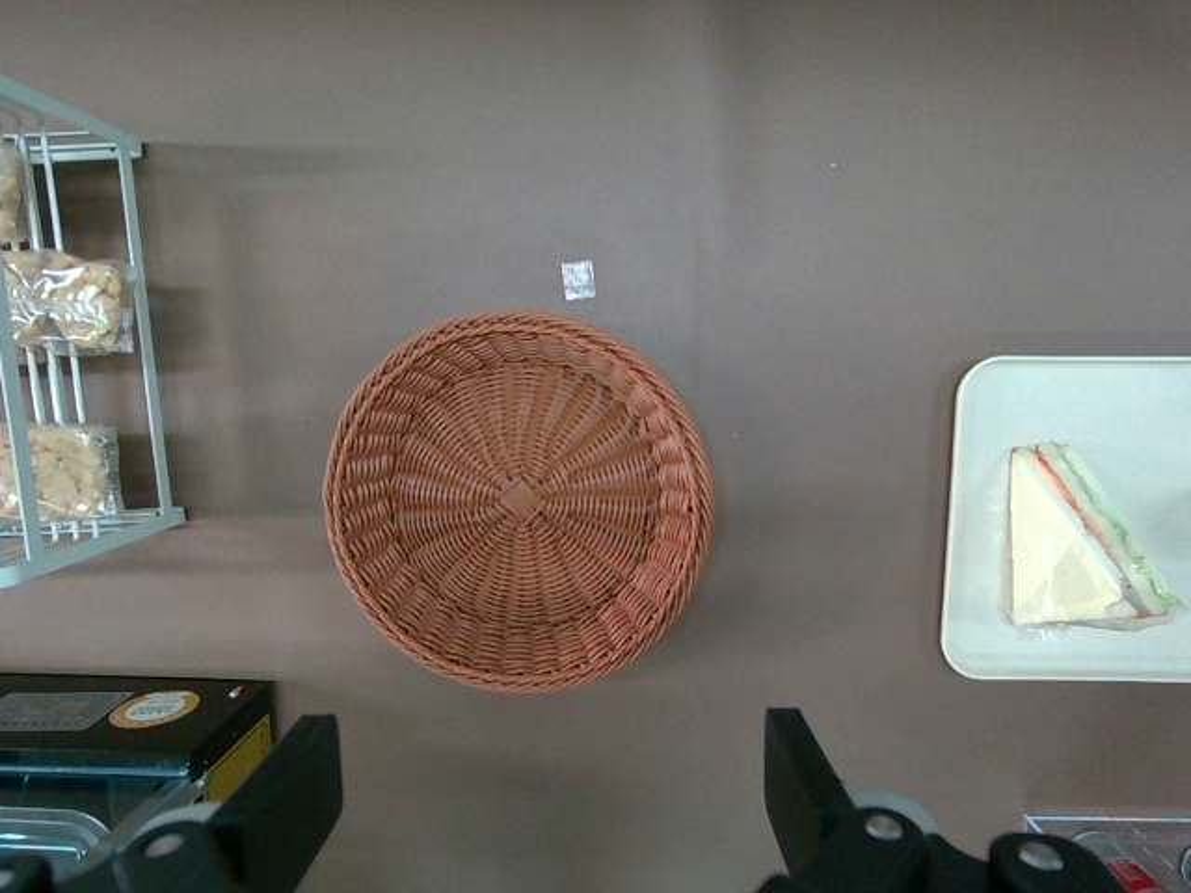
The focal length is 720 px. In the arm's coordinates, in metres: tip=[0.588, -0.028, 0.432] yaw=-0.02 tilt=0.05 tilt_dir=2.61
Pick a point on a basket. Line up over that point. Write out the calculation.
Basket: at (520, 501)
Going straight down, the gripper lands at: (607, 449)
Gap right in the picture ≈ -0.071 m
Gap up in the picture ≈ -0.041 m
Picture right, in the arm's axes = (cos(yaw), sin(yaw)) = (cos(-0.02), sin(-0.02)) = (1.000, -0.020)
Picture up, in the arm's axes = (-sin(yaw), cos(yaw)) = (0.020, 1.000)
Move = gap right × picture right + gap up × picture up = -0.071 × (1.000, -0.020) + (-0.041) × (0.020, 1.000) = (-0.072, -0.040) m
New position = tip + move = (0.588, -0.028) + (-0.072, -0.040) = (0.516, -0.068) m
Distance to move = √((-0.072)² + (-0.040)²) = 0.082 m
Lined up already (within 0.02 m)? 0.082 ≥ 0.02, so no
